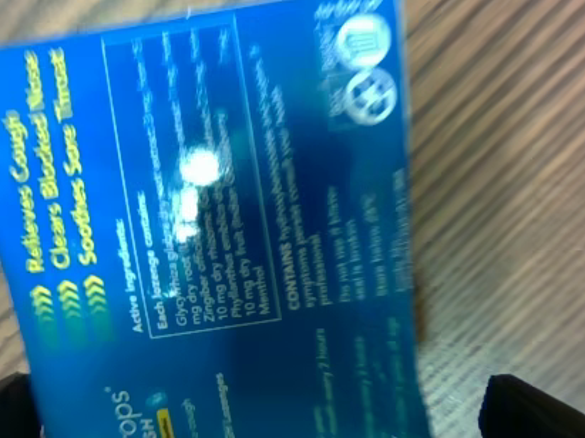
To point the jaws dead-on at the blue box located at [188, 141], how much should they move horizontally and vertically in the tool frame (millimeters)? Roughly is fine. 11 left, 52 up
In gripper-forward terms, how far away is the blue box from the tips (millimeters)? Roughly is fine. 8
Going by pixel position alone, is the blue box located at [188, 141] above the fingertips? yes
